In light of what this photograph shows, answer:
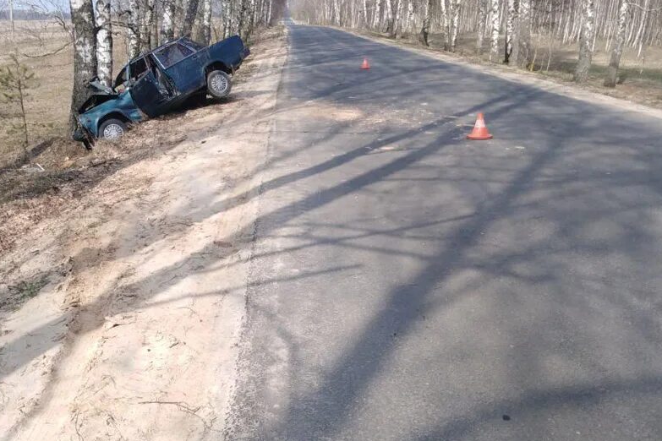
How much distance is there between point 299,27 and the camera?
7579 centimetres

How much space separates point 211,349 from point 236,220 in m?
2.25

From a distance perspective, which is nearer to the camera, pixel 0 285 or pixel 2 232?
pixel 0 285

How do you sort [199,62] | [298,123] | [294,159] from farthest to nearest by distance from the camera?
[199,62], [298,123], [294,159]

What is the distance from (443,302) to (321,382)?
126 cm

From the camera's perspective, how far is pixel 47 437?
3.15 m

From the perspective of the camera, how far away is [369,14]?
76566 millimetres

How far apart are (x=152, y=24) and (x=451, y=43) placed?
17159mm

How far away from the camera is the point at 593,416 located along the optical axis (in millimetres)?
3284

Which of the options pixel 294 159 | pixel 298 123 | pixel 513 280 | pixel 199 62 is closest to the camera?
pixel 513 280

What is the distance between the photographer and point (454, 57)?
2608 centimetres

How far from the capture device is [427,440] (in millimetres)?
3090

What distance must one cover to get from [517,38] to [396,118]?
15.1 metres

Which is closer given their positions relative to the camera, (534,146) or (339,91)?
(534,146)

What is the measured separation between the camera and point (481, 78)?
16.8m

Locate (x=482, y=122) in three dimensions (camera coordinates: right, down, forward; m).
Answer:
(2.21, -1.45, 9.17)

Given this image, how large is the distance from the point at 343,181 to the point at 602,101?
8.20m

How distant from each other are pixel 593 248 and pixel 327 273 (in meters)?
2.23

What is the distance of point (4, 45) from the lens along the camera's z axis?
16284 mm

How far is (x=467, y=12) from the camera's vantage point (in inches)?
2807

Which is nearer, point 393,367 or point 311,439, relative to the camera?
point 311,439

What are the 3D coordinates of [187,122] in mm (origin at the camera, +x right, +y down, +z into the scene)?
(-2829, -1935, 11682)

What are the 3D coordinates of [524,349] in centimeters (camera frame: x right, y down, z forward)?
(115, 77, 385)
